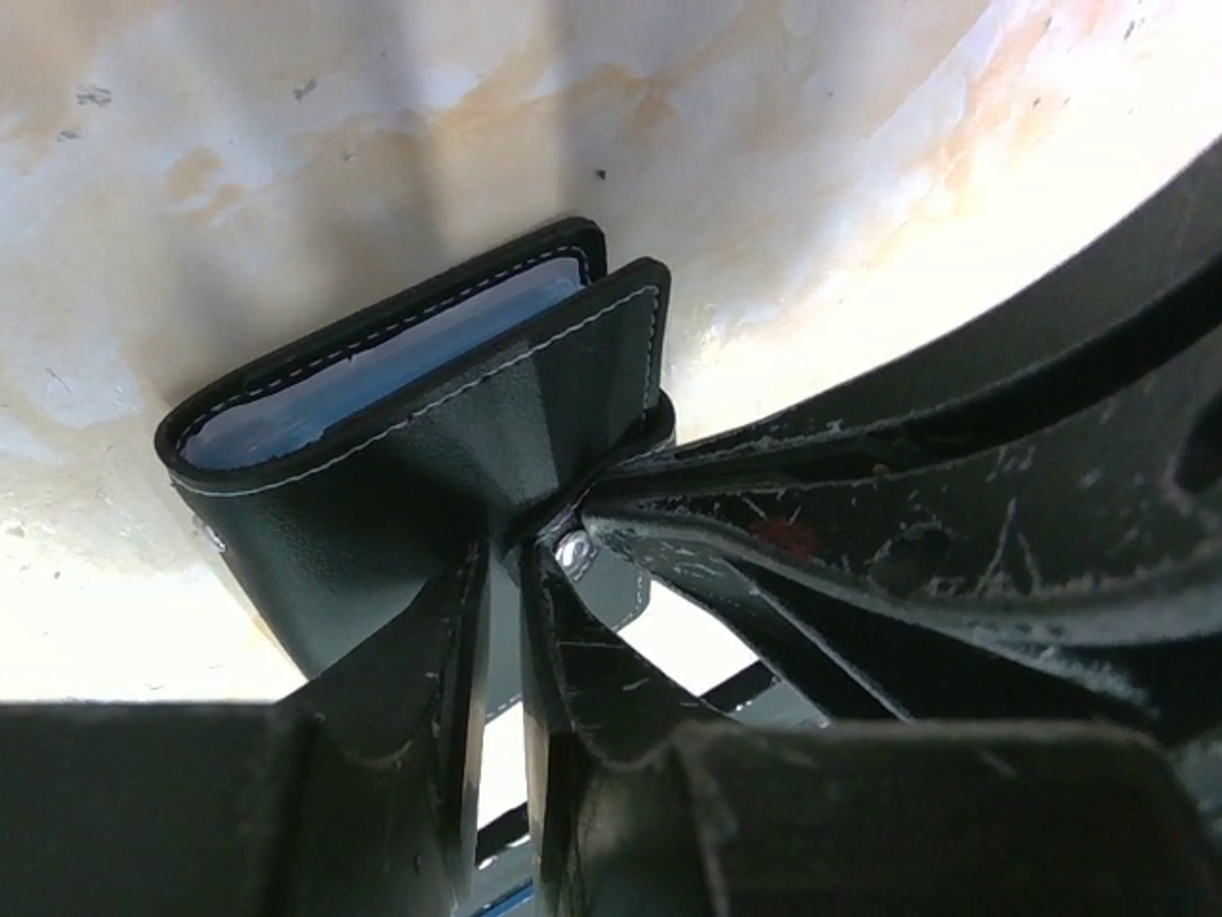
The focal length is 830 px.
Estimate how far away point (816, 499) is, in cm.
9.7
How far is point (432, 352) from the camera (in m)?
0.126
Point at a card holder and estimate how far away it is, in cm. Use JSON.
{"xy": [419, 428], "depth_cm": 12.5}
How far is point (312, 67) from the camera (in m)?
0.093
